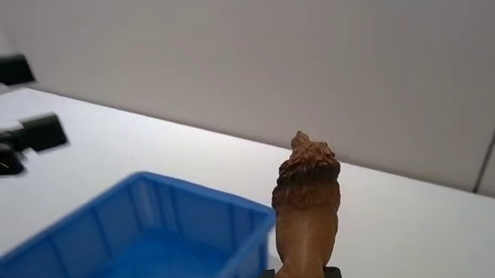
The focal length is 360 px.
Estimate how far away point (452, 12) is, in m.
0.416
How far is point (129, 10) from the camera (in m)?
0.592
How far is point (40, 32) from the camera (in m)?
0.701
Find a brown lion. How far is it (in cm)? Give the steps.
Location: (308, 216)
Opposite edges: (276, 243), (334, 243)
Span in the image = 334 - 276 = 58 px
Actual span ≈ 2.6 cm
Depth = focal length · actual span / span in the image = 360 · 2.6 / 58 = 16.1 cm
